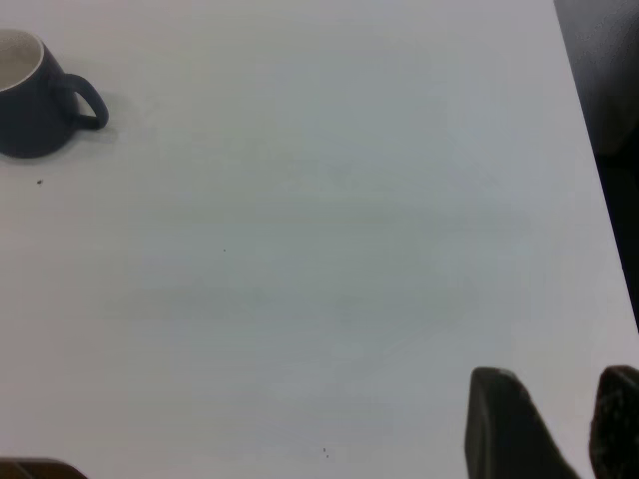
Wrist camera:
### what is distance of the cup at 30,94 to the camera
The depth of the cup at 30,94 is 20.1 inches.

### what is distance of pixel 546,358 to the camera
The depth of pixel 546,358 is 19.3 inches.

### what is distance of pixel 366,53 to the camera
The depth of pixel 366,53 is 25.7 inches.

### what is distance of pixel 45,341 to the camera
The depth of pixel 45,341 is 19.3 inches.

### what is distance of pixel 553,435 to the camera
The depth of pixel 553,435 is 18.1 inches.

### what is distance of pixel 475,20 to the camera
The depth of pixel 475,20 is 26.7 inches.

